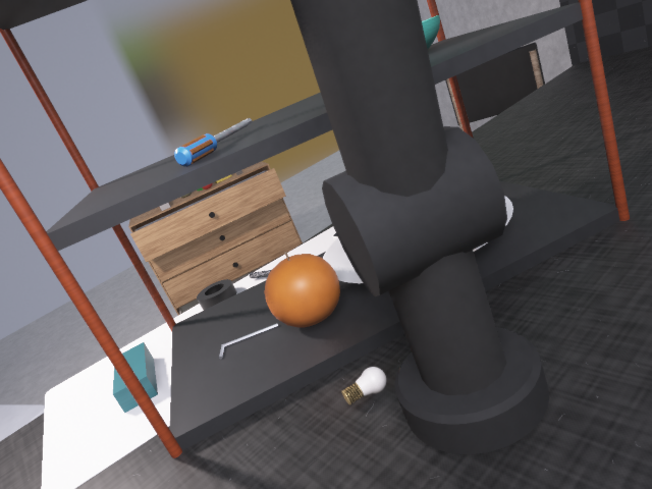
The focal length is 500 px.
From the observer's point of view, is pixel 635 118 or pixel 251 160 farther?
pixel 635 118

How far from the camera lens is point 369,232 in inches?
11.05

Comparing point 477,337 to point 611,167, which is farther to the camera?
point 611,167

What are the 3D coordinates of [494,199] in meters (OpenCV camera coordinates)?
(0.099, -0.027, 0.292)

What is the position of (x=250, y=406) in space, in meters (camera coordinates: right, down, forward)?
(-0.071, 0.153, 0.468)

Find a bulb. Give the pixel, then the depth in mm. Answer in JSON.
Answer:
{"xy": [366, 384], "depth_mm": 421}

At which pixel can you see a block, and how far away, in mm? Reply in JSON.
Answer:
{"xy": [144, 373], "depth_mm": 571}

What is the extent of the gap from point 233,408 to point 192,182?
213mm

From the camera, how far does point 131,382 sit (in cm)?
42.6

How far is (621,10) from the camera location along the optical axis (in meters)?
1.227

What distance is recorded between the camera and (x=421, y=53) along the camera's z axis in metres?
0.258

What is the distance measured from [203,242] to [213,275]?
174 millimetres

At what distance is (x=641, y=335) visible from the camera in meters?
0.378

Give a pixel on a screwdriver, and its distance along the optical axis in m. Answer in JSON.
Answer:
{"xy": [205, 145], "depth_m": 0.454}

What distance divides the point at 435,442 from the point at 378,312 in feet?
0.626

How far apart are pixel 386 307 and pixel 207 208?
6.053 feet

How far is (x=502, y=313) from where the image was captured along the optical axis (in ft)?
1.535

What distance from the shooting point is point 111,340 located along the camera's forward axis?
1.360 ft

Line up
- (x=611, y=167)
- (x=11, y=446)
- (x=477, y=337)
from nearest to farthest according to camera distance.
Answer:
(x=477, y=337) < (x=611, y=167) < (x=11, y=446)

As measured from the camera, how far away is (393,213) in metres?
0.282
